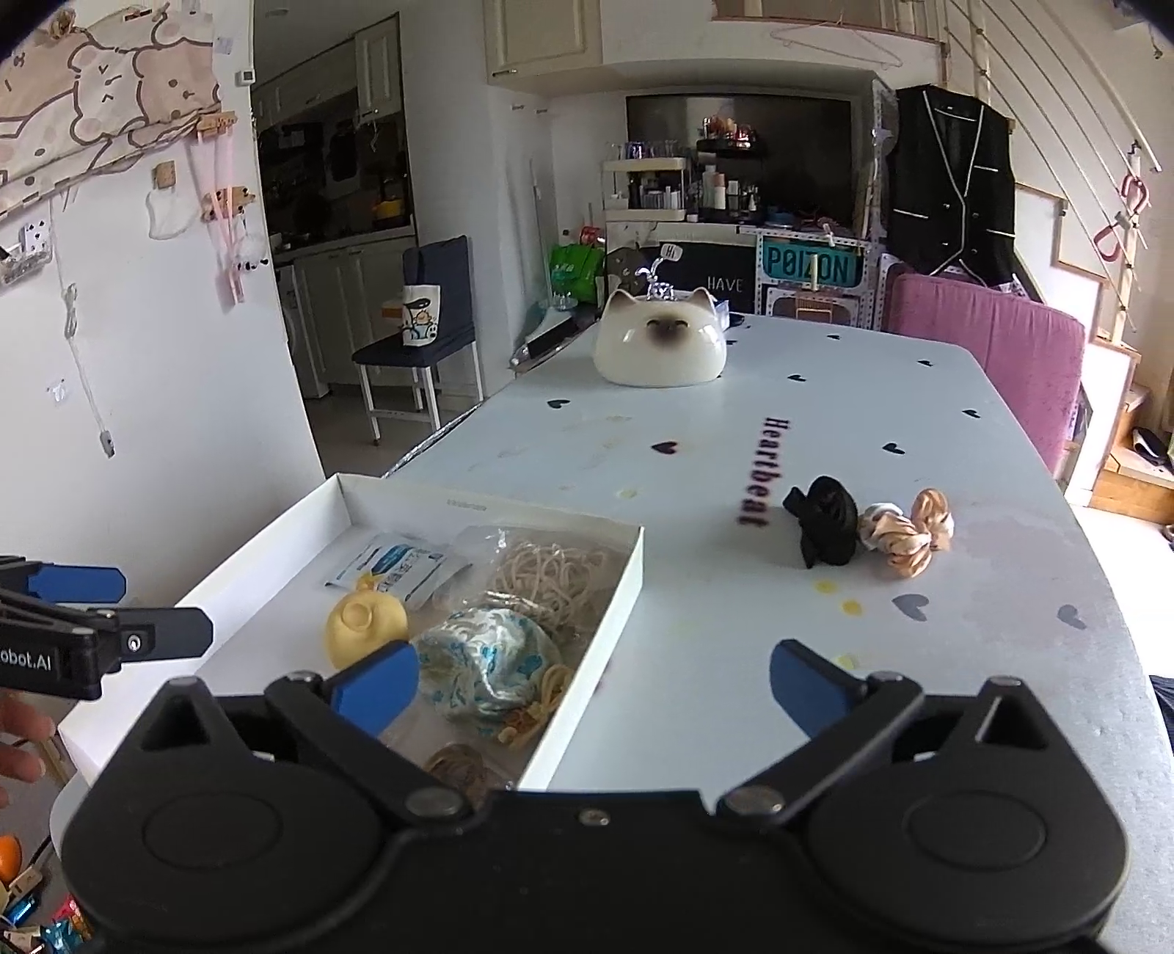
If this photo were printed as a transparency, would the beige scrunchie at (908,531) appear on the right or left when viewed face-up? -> right
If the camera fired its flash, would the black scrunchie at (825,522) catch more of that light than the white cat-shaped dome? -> yes
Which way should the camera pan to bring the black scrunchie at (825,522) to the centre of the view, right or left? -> right
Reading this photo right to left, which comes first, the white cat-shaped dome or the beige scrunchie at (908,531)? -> the beige scrunchie
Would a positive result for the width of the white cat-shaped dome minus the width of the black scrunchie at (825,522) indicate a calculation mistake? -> no
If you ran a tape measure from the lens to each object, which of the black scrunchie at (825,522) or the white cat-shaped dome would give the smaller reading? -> the black scrunchie
